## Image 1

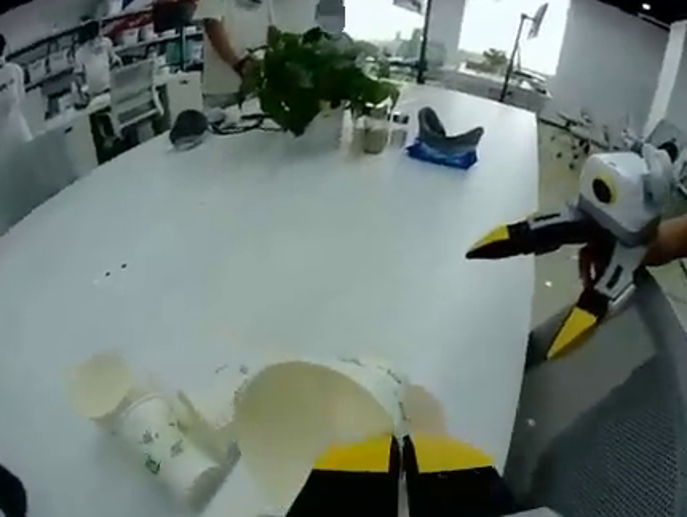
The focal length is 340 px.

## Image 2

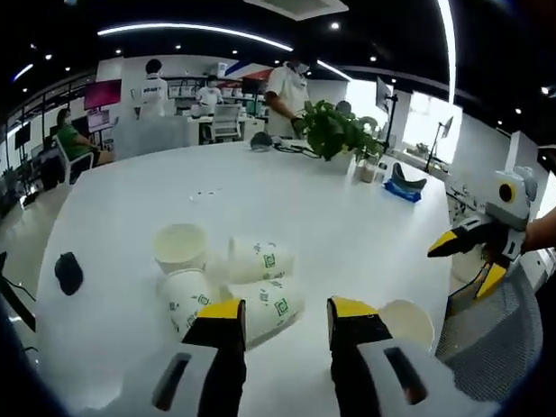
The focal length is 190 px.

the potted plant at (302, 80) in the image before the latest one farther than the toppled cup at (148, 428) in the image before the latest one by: 43.6 cm
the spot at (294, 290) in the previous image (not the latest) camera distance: 44.5 cm
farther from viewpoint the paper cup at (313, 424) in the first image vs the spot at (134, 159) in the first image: the spot at (134, 159) in the first image
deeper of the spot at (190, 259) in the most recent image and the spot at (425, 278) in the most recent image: the spot at (425, 278) in the most recent image
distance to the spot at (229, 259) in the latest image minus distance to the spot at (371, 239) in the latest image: -17.2 cm
